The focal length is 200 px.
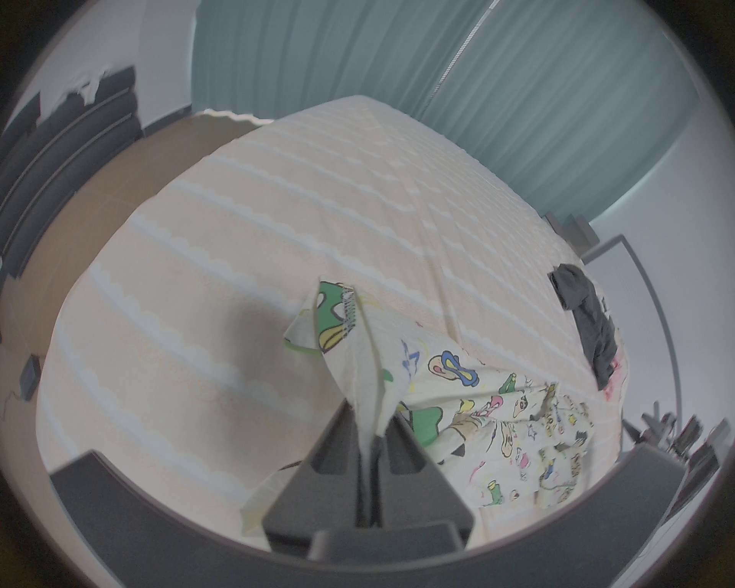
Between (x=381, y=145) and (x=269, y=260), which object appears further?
(x=381, y=145)

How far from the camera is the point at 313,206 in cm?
24.2

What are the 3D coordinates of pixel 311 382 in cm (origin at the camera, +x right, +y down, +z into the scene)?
(-4.5, 7.2, 15.0)

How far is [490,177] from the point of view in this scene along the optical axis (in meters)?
0.78

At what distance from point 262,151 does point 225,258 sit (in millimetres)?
228

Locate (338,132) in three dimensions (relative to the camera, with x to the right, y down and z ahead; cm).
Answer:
(-6.6, -38.0, 38.5)

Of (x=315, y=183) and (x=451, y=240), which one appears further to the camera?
(x=451, y=240)

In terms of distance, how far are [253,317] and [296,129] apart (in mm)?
416

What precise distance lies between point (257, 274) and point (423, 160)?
20.81 inches

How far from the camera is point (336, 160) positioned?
316mm

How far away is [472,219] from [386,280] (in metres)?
0.33

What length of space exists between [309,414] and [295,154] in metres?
0.38

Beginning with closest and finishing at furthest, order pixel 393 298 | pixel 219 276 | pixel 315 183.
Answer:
1. pixel 219 276
2. pixel 393 298
3. pixel 315 183

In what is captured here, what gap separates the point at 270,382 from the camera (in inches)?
5.42

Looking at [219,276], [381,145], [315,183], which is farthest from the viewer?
[381,145]

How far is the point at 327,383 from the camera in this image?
6.11 inches

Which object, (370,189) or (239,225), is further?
(370,189)

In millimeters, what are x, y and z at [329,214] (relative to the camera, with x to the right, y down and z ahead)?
(-49, -103, 244)

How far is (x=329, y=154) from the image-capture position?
1.054 feet

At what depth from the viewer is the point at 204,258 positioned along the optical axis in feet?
0.52

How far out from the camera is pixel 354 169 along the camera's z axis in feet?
1.05

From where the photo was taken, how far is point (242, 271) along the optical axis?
16.9cm

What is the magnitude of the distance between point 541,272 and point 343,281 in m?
0.64
